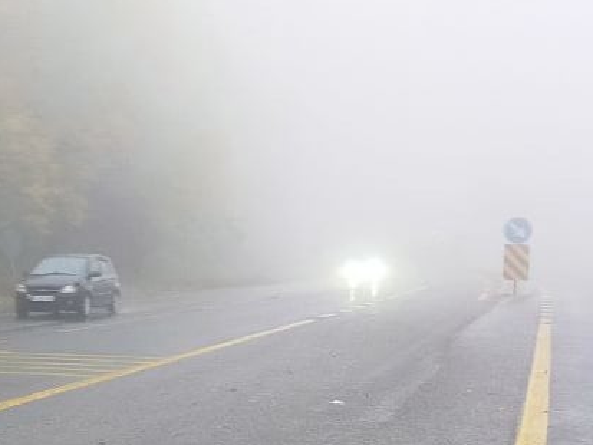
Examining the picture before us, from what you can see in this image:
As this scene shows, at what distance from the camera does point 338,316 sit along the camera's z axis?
72.7ft

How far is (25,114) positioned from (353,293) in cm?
1282

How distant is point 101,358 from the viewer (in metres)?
13.7

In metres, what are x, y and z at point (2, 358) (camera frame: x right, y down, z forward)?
(-4.13, 1.91, 13.50)

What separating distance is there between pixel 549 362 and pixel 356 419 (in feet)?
18.2

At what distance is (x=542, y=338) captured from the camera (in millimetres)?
17499

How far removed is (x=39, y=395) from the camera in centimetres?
1003

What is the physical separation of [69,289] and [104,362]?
9.00 metres

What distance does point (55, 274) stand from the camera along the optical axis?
2254 cm

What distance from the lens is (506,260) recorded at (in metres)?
33.8

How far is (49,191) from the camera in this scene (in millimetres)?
31757

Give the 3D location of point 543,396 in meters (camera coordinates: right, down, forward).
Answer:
(2.66, 1.88, 10.62)

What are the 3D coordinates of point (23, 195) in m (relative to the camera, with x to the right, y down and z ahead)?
(-8.67, -0.84, 30.49)

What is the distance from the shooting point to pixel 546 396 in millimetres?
10634

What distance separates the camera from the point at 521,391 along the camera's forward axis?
1098cm

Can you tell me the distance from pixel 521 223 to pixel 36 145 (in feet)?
56.1
